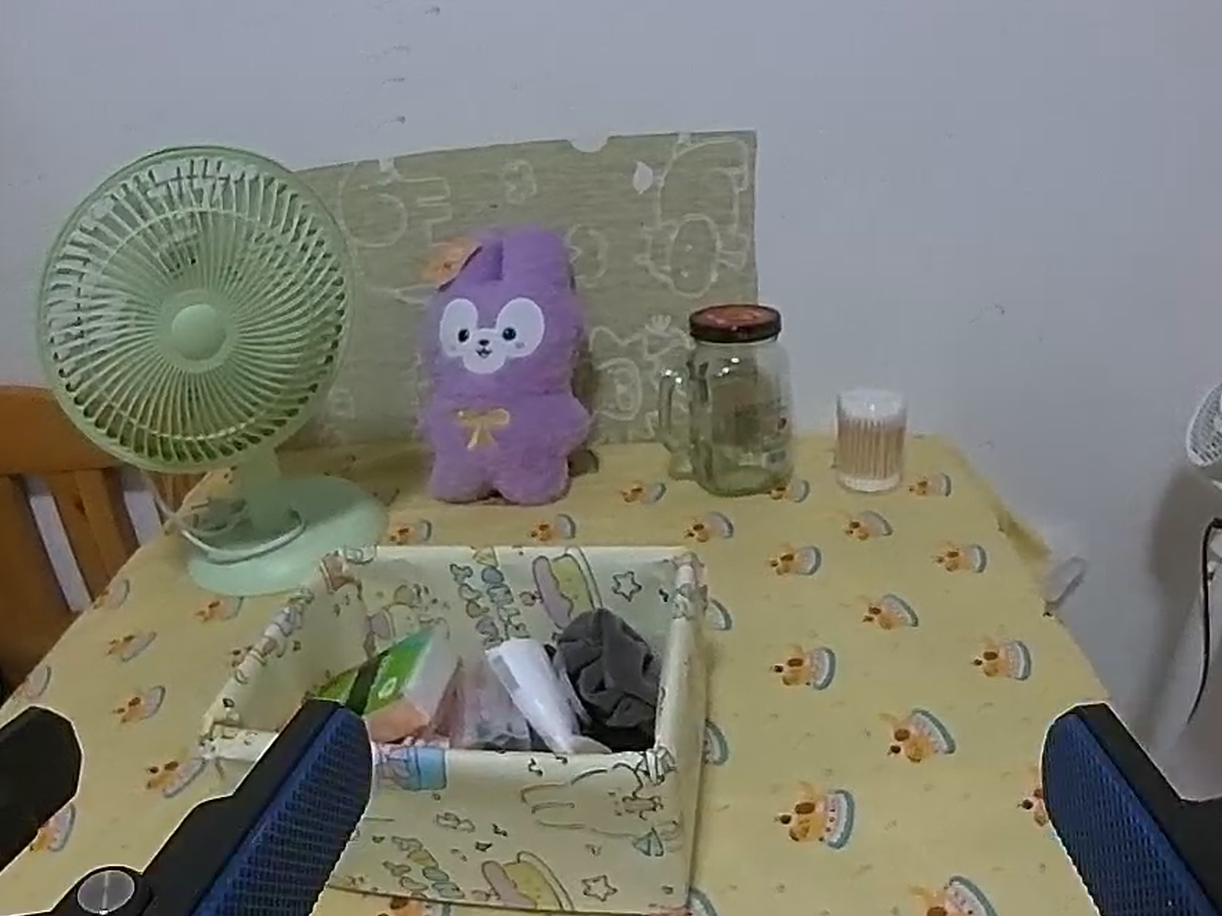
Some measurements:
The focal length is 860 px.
Distance of the purple plush toy from the lens?
65.7 cm.

Estimate the real-world distance between the cartoon-print fabric box seen at [461, 826] and the purple plush toy seen at [500, 339].
Just about 43.6 cm.

I'd like the real length of the purple plush toy, please.
It's about 22.5 cm long.

